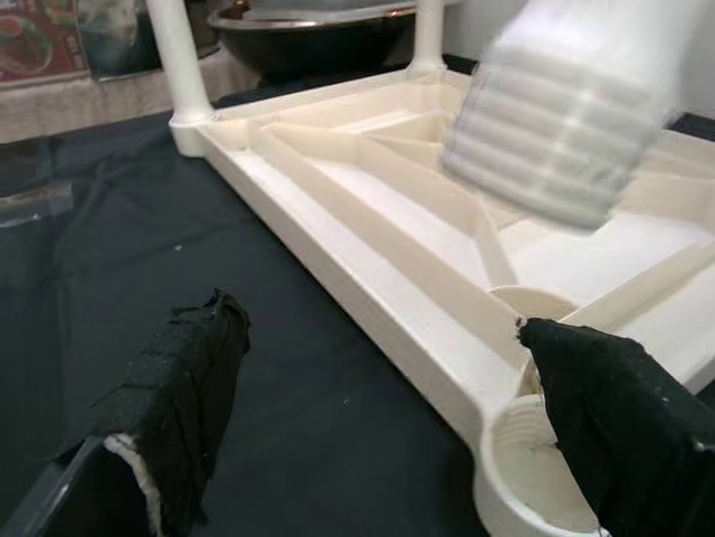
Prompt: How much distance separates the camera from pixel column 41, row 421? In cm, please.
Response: 21.8

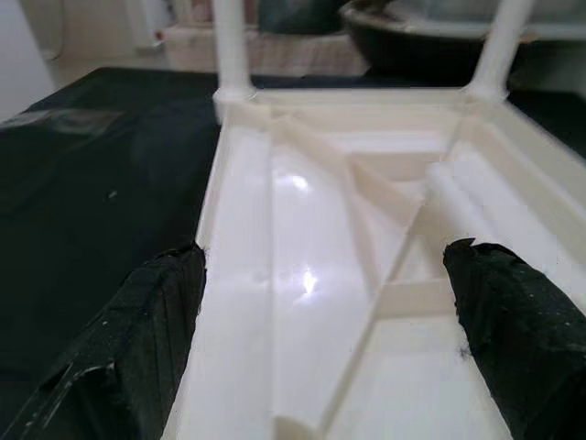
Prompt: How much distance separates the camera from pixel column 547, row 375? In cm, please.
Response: 6.3

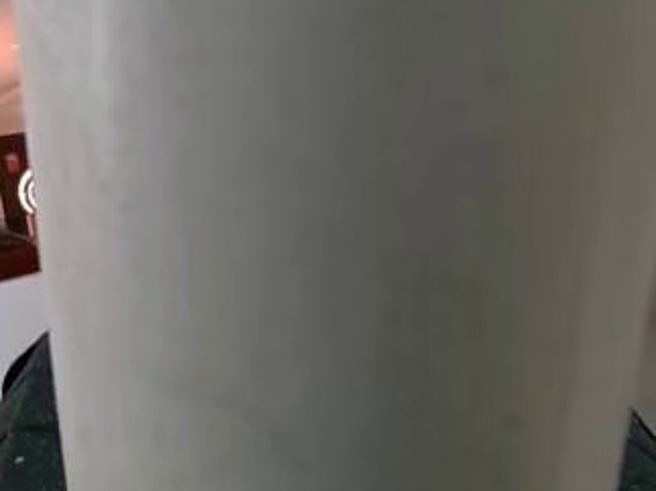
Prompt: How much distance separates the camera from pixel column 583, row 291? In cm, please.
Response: 5.4

